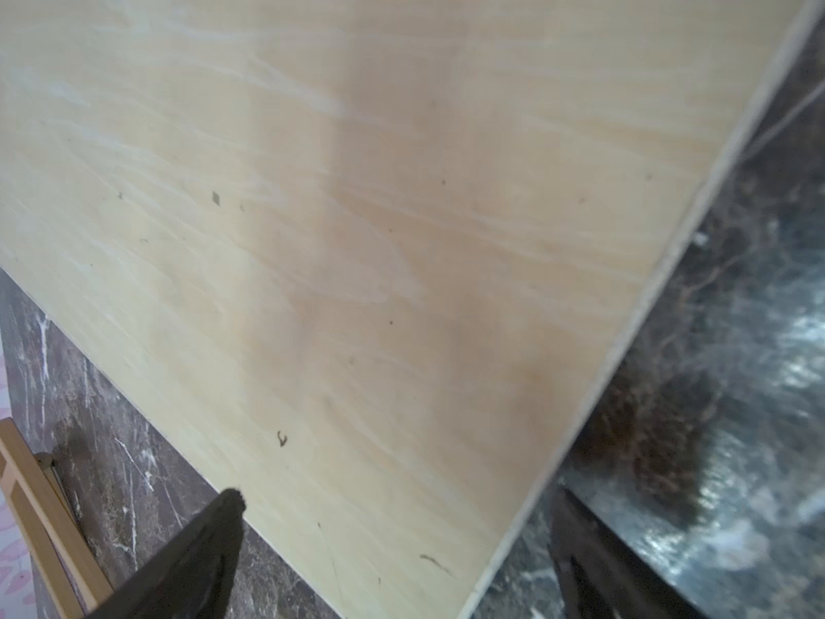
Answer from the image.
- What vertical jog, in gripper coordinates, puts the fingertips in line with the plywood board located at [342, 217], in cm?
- 6.1 cm up
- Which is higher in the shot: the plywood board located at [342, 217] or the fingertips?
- the plywood board located at [342, 217]
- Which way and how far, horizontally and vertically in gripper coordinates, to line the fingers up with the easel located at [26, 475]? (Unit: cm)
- 34.3 cm left, 18.4 cm down
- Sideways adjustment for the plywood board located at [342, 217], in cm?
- 1.8 cm left
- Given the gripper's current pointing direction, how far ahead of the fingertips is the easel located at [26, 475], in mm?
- roughly 158 mm
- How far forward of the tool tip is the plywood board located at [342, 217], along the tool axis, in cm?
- roughly 5.9 cm
